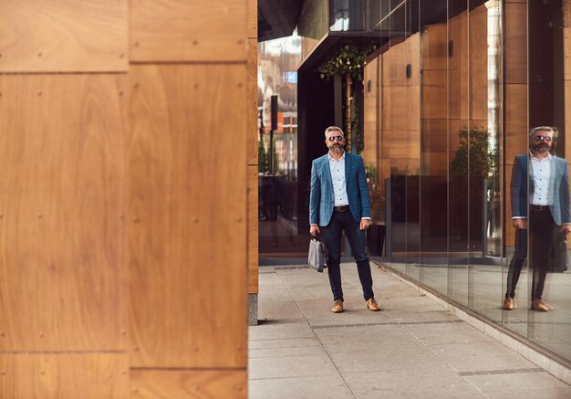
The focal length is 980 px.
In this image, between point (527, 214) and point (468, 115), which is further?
point (468, 115)

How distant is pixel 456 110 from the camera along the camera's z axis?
1030 cm

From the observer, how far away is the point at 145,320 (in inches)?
174

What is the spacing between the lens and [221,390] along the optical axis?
14.6ft

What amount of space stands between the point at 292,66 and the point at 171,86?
13861 millimetres

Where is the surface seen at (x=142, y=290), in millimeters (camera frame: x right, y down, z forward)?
(-646, 413, 4414)

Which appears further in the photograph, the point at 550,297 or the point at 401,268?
the point at 401,268

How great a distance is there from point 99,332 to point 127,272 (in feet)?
1.05

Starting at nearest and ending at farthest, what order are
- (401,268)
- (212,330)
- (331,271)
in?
(212,330) → (331,271) → (401,268)

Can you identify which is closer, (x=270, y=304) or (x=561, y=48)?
(x=561, y=48)

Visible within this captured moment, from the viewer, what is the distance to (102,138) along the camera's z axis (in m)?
4.48

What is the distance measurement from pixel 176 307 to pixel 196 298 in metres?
0.10

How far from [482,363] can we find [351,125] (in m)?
10.9

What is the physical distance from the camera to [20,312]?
451 cm

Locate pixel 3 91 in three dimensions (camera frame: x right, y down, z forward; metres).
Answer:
(-1.30, -0.49, 4.48)

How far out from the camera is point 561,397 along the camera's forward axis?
6.30m

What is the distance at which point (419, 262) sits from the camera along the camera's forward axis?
12164 millimetres

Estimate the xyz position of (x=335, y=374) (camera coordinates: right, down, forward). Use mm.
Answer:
(362, 1274, 7098)

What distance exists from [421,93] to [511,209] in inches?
169

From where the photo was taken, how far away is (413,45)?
1259cm

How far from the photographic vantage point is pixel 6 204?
14.8ft

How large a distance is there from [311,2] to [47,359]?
43.4 ft

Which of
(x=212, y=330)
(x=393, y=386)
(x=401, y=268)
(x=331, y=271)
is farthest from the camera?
(x=401, y=268)
